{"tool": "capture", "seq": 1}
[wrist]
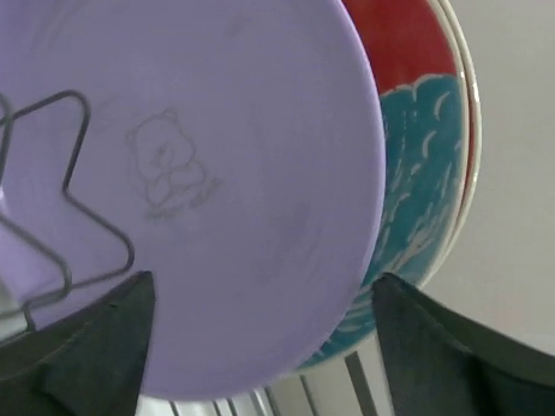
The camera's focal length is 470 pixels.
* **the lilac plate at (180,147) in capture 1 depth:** 19.3 cm
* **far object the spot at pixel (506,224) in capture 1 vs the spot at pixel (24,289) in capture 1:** the spot at pixel (506,224) in capture 1
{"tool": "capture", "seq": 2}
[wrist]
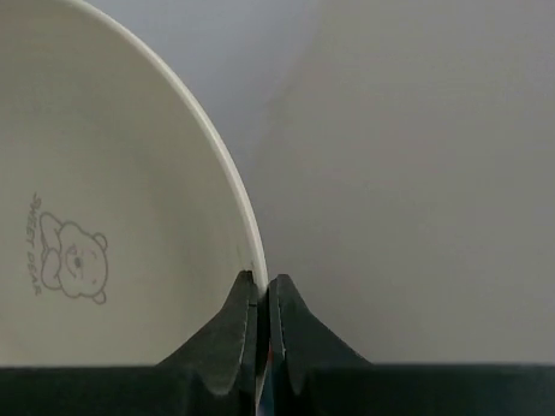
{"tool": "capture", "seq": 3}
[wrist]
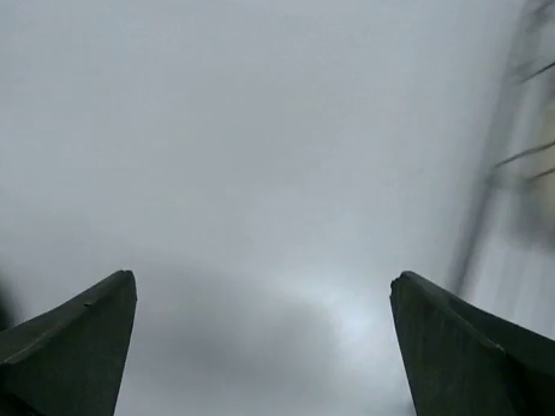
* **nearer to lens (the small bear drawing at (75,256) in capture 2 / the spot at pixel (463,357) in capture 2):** the small bear drawing at (75,256) in capture 2
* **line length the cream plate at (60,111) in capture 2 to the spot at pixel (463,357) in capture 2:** 36.5 cm
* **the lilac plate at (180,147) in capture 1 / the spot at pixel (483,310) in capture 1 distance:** 24.3 cm
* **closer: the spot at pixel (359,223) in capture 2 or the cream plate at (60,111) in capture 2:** the cream plate at (60,111) in capture 2
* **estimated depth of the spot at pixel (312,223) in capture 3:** 39.8 cm
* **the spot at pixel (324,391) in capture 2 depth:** 3.5 cm
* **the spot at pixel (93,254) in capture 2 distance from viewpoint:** 17.4 cm
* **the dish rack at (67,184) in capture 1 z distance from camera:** 21.1 cm
